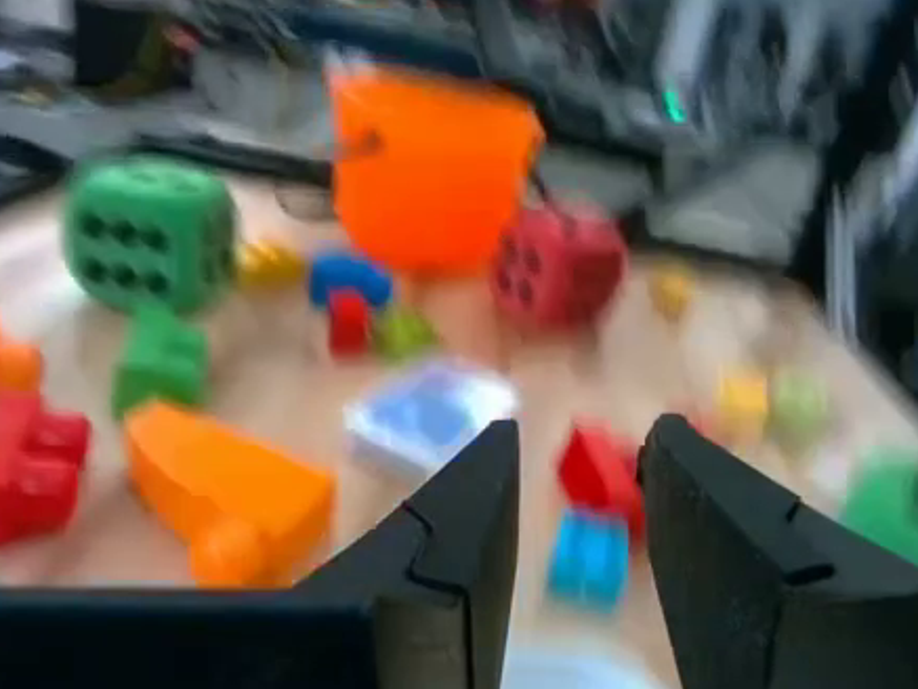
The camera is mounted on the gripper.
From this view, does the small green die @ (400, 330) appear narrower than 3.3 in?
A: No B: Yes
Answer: B
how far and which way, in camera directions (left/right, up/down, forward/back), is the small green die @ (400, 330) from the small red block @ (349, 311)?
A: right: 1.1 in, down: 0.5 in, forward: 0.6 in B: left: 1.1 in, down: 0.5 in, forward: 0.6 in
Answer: A
